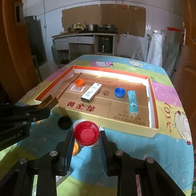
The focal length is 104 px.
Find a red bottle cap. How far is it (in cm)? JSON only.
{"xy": [86, 133], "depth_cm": 12.6}
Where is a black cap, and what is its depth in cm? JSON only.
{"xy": [64, 123], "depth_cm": 21.9}
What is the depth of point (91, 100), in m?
0.275
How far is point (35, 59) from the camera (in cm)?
138.2
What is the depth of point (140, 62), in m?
0.518
